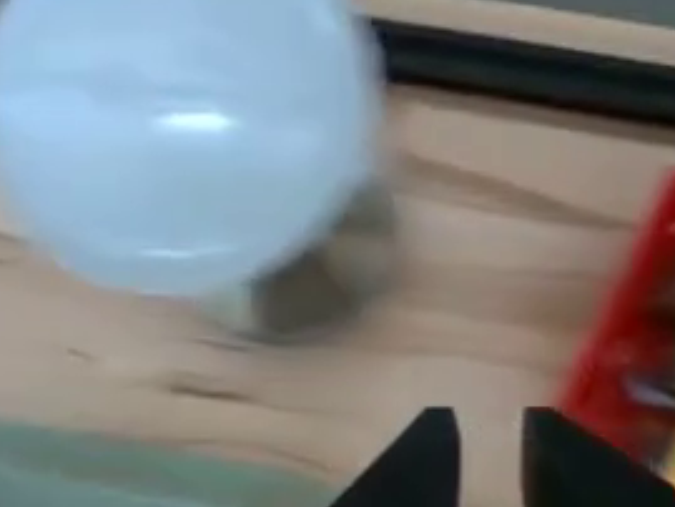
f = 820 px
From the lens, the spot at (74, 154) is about 7.2 inches away.
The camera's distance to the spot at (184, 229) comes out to 7.1 inches.
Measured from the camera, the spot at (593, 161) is 13.6 inches away.
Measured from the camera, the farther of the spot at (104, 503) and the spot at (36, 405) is the spot at (36, 405).
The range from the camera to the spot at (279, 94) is 7.2 inches.
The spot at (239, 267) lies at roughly 7.2 inches from the camera.
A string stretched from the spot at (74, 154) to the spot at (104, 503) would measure 3.5 inches.
